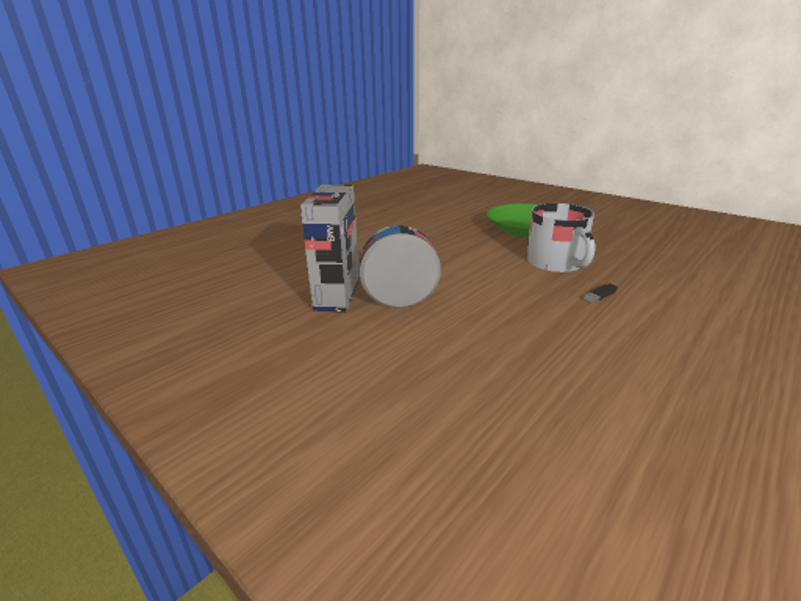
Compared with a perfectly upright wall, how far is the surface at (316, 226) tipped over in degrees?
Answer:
approx. 0°
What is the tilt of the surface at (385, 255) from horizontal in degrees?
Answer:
approx. 90°
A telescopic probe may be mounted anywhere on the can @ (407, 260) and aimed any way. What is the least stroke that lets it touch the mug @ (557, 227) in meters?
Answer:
approx. 0.15 m
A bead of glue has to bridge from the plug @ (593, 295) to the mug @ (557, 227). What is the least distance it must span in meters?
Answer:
approx. 0.03 m
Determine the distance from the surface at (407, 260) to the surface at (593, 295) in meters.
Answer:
approx. 0.21 m
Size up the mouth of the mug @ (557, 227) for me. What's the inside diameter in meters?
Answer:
approx. 0.07 m
